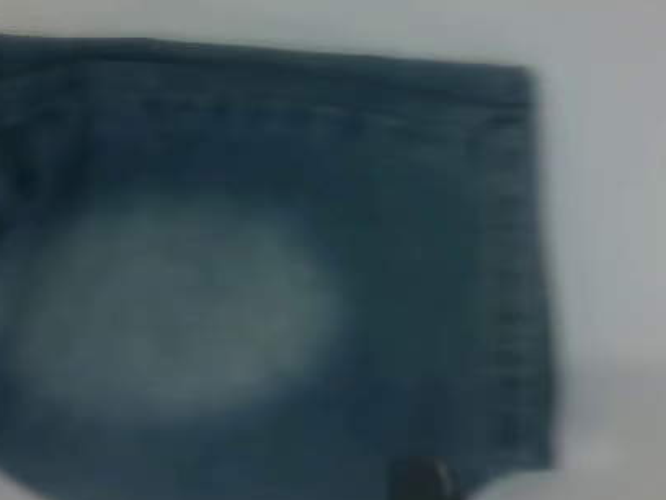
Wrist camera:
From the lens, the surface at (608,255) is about 0.490 meters away.
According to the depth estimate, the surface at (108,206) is 0.493 meters from the camera.
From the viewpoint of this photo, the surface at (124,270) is 0.482 meters away.
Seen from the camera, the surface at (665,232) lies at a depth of 0.489 meters.
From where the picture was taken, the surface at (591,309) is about 0.485 meters away.
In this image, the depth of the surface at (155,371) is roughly 0.470 meters.
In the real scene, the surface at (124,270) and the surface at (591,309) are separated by 0.227 meters, point to point.
